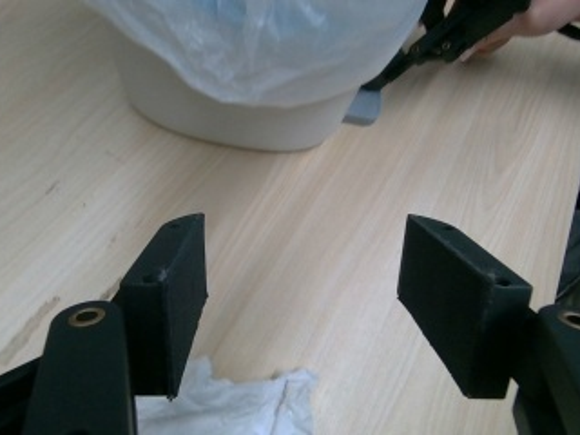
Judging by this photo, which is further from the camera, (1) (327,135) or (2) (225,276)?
(1) (327,135)

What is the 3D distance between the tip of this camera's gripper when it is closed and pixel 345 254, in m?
0.171

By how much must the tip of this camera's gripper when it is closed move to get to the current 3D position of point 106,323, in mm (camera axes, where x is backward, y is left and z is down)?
(51, 34, 10)

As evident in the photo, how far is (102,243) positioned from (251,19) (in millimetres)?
170

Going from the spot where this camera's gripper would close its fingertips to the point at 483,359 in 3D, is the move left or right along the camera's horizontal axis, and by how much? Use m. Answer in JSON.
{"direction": "right", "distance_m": 0.032}

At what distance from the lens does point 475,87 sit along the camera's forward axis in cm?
38.5

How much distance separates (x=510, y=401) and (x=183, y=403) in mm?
203

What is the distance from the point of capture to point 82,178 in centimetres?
26.6

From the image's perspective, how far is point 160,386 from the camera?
7.3cm

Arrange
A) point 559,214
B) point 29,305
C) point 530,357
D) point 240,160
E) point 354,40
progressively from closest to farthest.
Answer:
point 530,357
point 354,40
point 29,305
point 240,160
point 559,214

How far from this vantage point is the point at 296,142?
29.7 centimetres

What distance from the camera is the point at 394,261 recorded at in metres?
0.285

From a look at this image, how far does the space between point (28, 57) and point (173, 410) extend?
29.2 cm

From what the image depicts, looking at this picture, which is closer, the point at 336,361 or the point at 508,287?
the point at 508,287

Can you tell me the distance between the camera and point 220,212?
275 millimetres

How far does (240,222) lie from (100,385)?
226 mm

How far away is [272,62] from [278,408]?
18.3 cm

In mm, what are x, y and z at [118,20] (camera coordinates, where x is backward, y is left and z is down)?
(-167, 75, -86)

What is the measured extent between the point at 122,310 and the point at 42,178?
242 millimetres

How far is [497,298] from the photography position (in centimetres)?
7.1

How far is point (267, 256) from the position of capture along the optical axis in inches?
10.56

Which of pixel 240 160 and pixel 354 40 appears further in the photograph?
pixel 240 160

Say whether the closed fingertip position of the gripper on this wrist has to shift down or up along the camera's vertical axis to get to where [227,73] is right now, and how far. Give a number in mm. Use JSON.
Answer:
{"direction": "up", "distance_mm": 75}

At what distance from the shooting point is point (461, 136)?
35.3cm

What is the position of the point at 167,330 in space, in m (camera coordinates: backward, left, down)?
(-0.071, 0.022, 0.021)

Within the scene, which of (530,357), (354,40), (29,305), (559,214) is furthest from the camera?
(559,214)

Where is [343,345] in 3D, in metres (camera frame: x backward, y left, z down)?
(-0.251, -0.034, 0.081)
